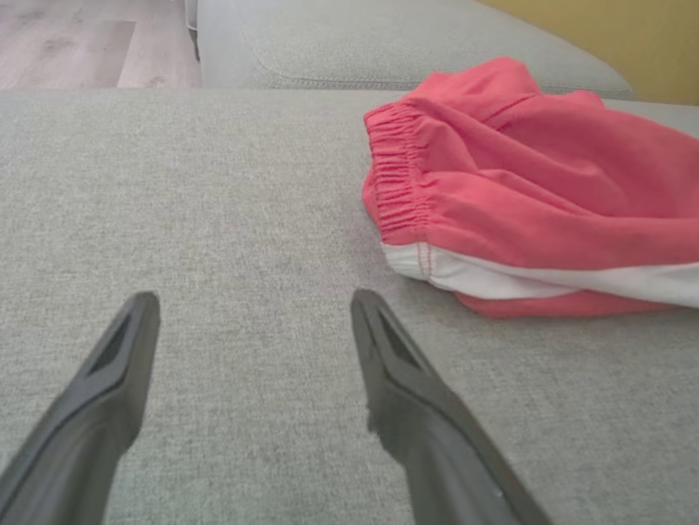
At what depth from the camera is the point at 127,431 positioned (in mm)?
76

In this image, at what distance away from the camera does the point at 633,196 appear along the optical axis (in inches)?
9.35

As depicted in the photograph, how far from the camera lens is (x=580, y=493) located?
0.515ft

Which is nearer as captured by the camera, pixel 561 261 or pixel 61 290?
pixel 61 290

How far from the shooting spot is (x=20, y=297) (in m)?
0.16

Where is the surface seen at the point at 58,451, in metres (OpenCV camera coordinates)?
(-0.040, 0.026, 0.061)

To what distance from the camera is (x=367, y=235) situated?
228mm

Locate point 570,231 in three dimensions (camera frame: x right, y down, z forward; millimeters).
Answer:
(78, -11, 192)

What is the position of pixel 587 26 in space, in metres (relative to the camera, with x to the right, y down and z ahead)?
(0.394, -0.396, 0.897)

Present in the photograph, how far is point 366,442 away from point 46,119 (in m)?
0.28

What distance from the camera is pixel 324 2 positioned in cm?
79.1

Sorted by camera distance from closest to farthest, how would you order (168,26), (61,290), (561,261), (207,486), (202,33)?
(207,486) < (61,290) < (561,261) < (202,33) < (168,26)

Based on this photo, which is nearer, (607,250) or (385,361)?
(385,361)

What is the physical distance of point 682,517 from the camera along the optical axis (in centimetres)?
15.9

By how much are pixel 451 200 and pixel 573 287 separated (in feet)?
0.19

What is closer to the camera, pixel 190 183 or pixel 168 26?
pixel 190 183

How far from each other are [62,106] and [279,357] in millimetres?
265

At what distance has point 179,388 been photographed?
5.91 inches

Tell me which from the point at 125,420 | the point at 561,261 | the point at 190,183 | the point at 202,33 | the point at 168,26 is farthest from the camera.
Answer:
the point at 168,26

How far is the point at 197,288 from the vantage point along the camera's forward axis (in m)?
0.18

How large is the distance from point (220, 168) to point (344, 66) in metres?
0.40

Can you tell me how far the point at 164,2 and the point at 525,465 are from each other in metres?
2.83

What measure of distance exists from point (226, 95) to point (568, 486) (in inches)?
12.86
